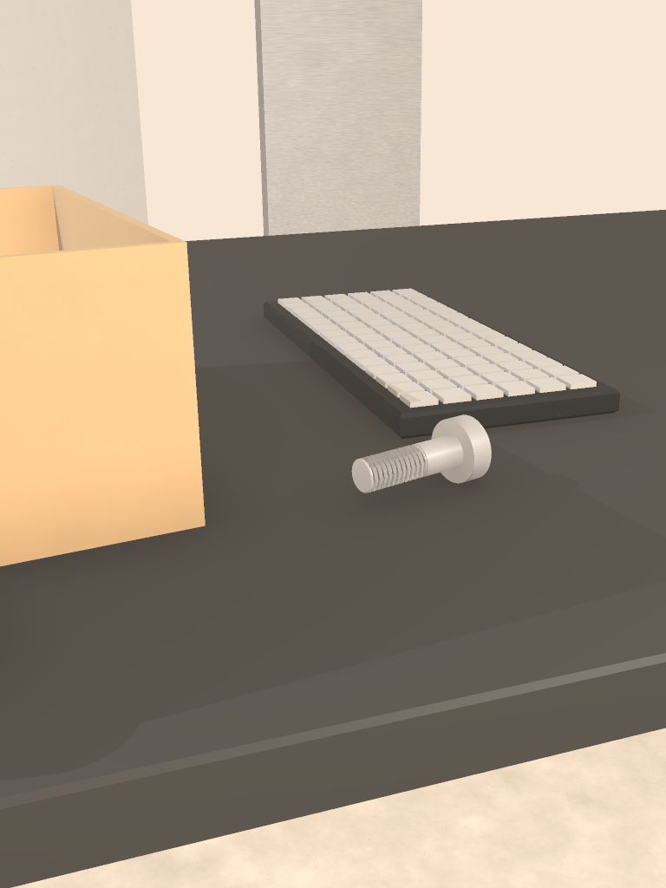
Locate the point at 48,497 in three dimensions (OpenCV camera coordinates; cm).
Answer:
(-11.2, 2.1, 39.8)

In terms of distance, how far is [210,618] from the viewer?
0.36 m

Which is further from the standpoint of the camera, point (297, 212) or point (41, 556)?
point (297, 212)

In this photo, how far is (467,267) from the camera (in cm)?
99.5

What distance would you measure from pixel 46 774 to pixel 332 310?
510 millimetres

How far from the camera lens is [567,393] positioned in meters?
0.55

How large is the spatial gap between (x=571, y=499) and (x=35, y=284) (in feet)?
0.80

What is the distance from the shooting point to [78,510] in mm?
405

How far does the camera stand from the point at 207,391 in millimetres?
616

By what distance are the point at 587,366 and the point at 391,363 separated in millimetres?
137

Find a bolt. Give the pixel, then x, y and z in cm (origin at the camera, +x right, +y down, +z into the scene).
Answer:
[442, 453], at (4.9, 0.4, 45.5)

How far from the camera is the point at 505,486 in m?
0.47

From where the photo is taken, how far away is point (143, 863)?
1.19m

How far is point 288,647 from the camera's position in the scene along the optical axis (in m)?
0.34

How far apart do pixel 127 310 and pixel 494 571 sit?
17.3cm

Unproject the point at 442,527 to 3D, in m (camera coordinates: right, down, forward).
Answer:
(0.046, 0.035, 0.426)

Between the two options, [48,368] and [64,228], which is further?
[64,228]

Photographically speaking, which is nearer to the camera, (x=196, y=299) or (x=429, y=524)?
(x=429, y=524)
